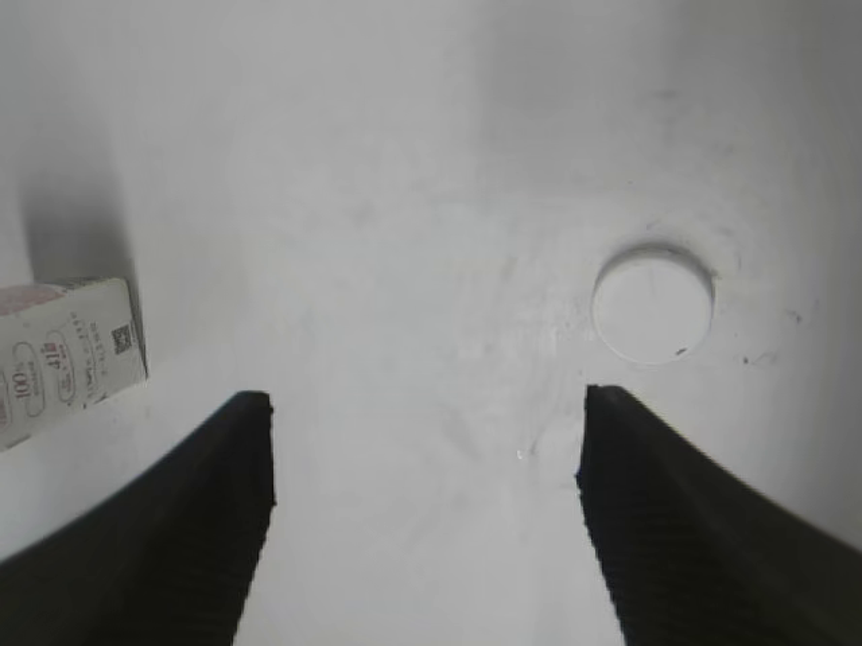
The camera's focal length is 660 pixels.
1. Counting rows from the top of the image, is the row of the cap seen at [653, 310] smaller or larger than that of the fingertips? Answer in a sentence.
The row number is smaller for the cap seen at [653, 310].
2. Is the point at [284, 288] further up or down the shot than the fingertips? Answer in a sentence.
The point at [284, 288] is further up in the shot.
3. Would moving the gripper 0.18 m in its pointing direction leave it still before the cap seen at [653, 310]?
No.
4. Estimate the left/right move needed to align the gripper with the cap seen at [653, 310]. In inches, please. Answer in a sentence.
The lateral move that lines the hand up with the cap seen at [653, 310] is 3.3 in right.
